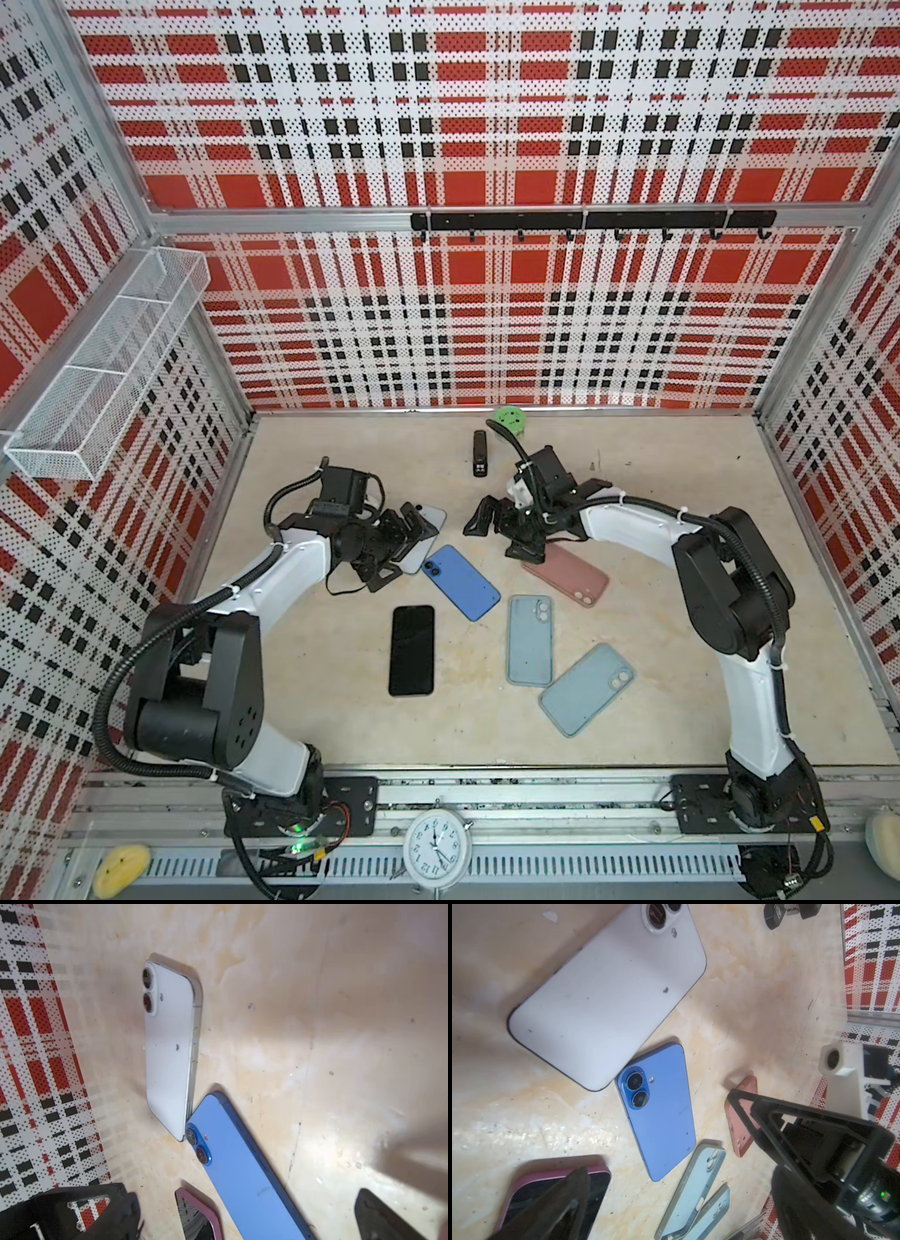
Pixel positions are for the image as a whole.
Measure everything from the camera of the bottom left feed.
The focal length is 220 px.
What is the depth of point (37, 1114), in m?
0.47
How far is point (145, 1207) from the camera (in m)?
0.40
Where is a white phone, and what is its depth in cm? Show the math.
Position in the image: (170, 1052)
Edges: (171, 959), (178, 1141)
Apparent size = sqrt((178 - 171)^2 + (1141 - 959)^2) = 182 px
Real size ≈ 15.4 cm
Distance from the camera = focal length * real size / apparent size = 220 * 15.4 / 182 = 18.6 cm
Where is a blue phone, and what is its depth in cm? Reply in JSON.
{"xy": [259, 1195], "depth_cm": 15.8}
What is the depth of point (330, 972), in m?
0.10
